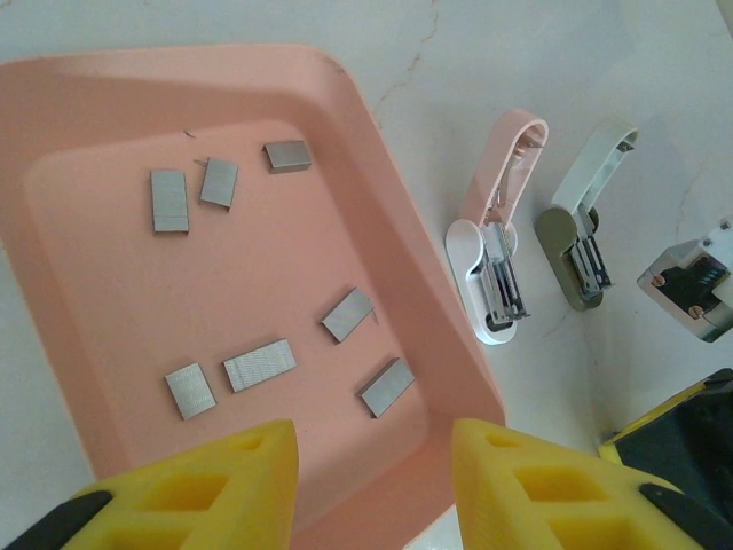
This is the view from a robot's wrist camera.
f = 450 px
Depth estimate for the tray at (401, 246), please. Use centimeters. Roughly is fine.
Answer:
19 cm
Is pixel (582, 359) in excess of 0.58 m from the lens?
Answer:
No
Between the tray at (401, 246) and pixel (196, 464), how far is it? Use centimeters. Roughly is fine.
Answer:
13 cm
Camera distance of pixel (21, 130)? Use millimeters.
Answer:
144 mm
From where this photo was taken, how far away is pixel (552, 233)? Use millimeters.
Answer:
268 mm
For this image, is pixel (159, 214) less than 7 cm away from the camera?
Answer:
No
